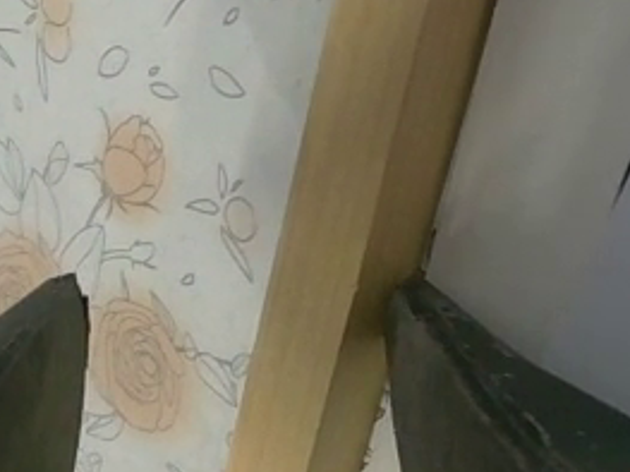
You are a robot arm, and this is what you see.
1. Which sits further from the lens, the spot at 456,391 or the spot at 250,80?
spot at 250,80
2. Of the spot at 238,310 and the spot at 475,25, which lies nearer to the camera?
spot at 475,25
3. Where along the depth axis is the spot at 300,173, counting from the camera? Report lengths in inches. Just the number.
5.7
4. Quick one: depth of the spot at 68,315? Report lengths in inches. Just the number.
5.2
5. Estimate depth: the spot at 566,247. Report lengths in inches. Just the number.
5.4
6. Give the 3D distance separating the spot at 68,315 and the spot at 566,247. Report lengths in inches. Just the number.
2.5
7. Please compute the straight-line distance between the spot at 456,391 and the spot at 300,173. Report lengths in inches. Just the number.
1.9
